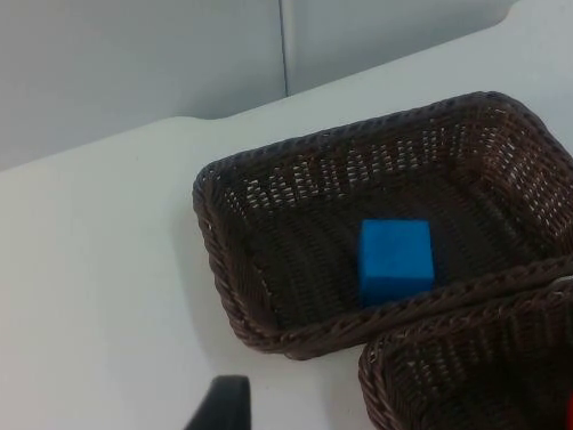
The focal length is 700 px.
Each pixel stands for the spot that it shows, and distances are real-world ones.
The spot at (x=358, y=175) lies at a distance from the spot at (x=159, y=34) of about 232 mm.
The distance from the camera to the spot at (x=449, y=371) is 493 mm.
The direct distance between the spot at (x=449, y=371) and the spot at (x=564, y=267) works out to 108 mm.
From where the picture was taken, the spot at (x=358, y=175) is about 614 mm away.
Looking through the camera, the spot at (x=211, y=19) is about 674 mm away.
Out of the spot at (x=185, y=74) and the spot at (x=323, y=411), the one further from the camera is the spot at (x=185, y=74).
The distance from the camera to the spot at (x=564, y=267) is 494 mm.
